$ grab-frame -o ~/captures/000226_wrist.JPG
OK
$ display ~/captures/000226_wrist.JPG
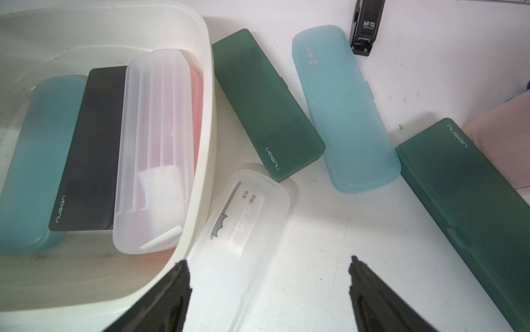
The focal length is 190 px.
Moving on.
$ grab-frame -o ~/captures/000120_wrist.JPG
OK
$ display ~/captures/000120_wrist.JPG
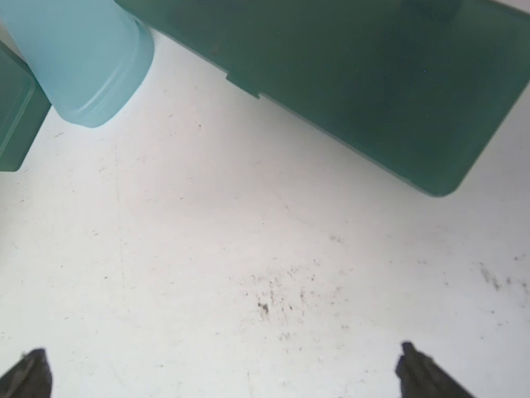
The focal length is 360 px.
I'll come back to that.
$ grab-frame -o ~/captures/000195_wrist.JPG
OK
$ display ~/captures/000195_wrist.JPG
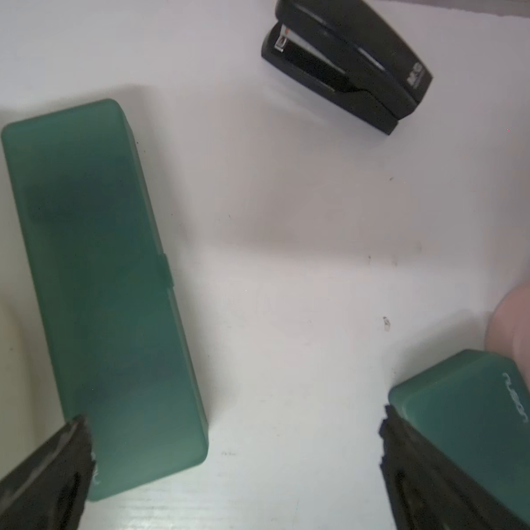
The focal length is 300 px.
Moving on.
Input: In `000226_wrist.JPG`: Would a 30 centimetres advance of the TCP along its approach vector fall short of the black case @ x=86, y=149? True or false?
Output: false
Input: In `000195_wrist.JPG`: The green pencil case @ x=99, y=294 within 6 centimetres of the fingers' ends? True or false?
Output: false
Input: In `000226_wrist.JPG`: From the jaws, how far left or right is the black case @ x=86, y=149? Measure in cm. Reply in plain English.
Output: About 21.0 centimetres to the left, I think.
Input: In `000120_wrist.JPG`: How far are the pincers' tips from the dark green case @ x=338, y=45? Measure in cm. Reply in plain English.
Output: Looks like 12.5 centimetres.
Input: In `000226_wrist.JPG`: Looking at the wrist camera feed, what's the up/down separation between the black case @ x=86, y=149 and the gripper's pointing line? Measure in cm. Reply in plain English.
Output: 0.7 centimetres up in the tool frame.
